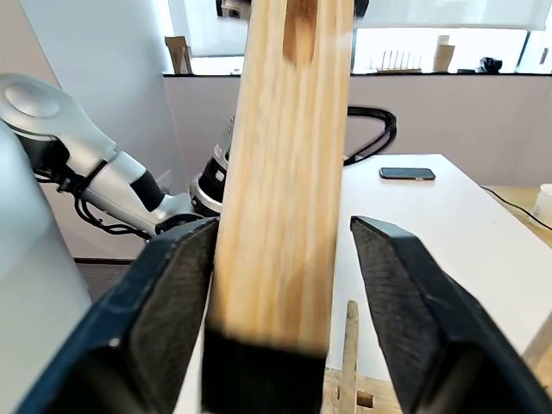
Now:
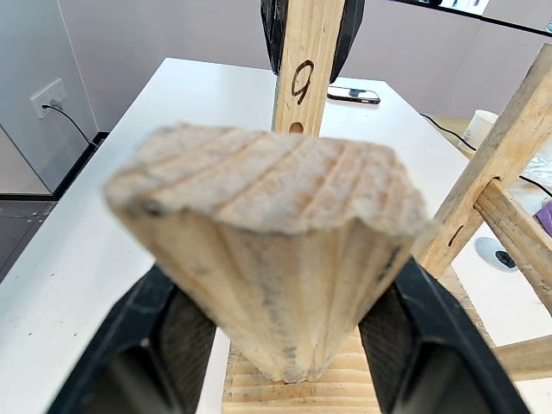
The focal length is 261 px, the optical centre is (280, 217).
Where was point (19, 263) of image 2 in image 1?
hidden
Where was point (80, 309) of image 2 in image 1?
hidden
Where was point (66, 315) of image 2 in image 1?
hidden
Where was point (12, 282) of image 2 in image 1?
hidden
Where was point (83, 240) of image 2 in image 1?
hidden
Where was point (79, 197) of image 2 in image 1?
hidden
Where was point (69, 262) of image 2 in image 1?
hidden
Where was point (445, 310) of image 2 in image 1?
on the gripper
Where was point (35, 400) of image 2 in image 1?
out of view
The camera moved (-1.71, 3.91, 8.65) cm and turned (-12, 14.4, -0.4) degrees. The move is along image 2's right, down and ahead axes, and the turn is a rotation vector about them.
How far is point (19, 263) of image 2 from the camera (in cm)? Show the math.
In image 1: hidden, so can't triangulate
Depth by eye ~ 25.5 cm
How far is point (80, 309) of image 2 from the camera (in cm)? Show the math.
In image 1: hidden, so can't triangulate
Depth by eye ~ 22.9 cm
